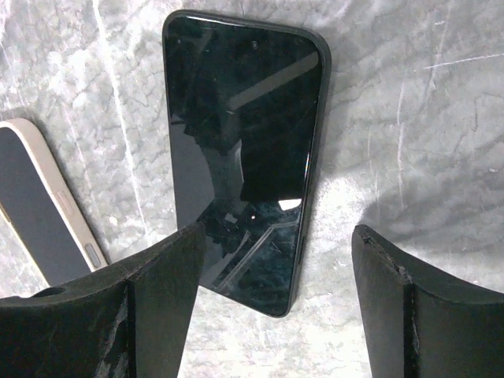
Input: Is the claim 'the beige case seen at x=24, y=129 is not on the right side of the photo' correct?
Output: yes
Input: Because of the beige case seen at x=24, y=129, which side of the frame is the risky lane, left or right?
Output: left
